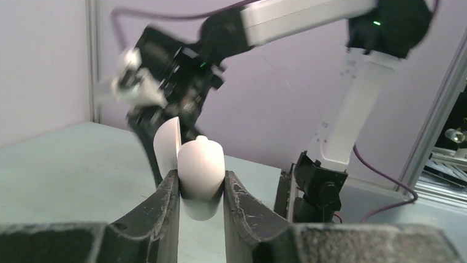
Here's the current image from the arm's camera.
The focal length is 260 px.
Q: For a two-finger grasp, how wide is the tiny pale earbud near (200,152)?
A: 0.022 metres
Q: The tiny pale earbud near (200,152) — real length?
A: 0.045 metres
